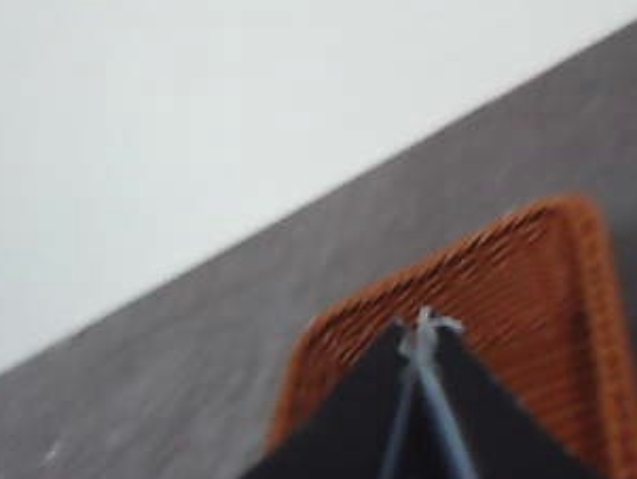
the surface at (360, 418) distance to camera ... 10.0 cm
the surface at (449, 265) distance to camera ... 50.9 cm
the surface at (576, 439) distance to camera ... 43.4 cm
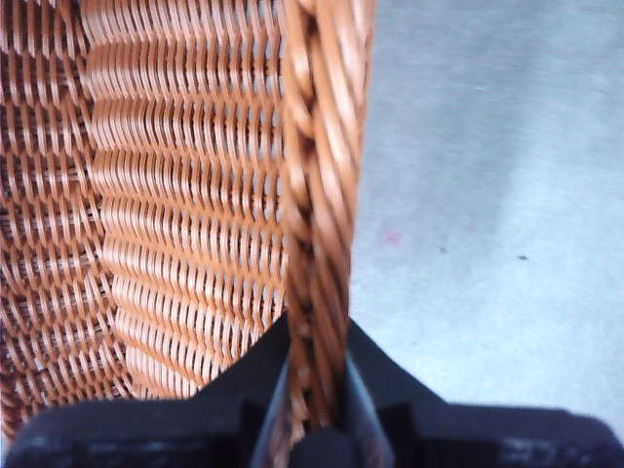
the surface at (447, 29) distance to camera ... 30.0 cm
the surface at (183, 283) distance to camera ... 20.7 cm
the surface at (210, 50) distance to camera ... 17.8 cm
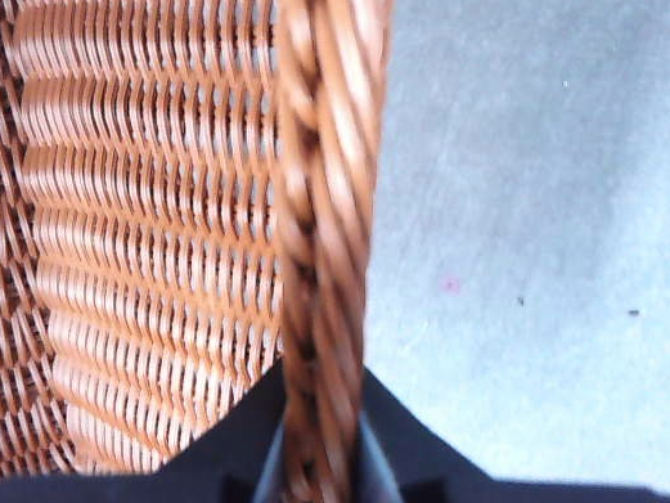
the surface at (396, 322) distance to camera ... 33.3 cm
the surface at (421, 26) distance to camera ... 31.2 cm
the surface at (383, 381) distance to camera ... 33.8 cm
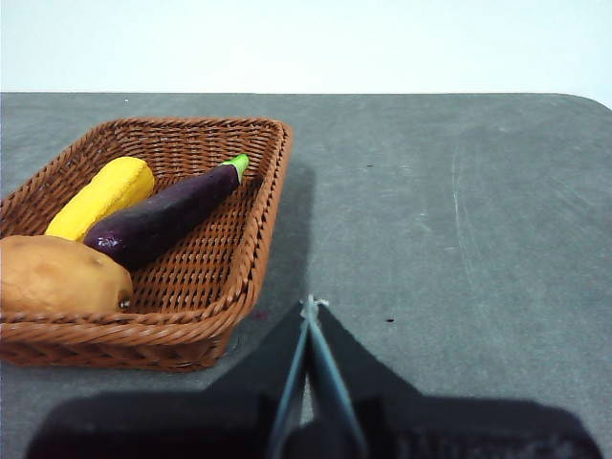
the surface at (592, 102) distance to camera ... 66.8 cm
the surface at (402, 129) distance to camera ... 58.2 cm
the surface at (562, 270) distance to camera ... 33.5 cm
